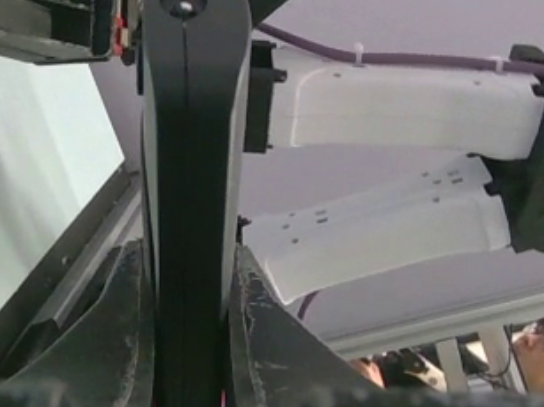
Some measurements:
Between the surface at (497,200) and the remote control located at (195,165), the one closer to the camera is the remote control located at (195,165).
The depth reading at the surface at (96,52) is thirty-four centimetres.
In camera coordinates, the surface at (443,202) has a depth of fifty-one centimetres.
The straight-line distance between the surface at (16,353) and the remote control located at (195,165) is forty-three centimetres.
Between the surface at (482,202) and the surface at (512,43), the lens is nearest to the surface at (482,202).
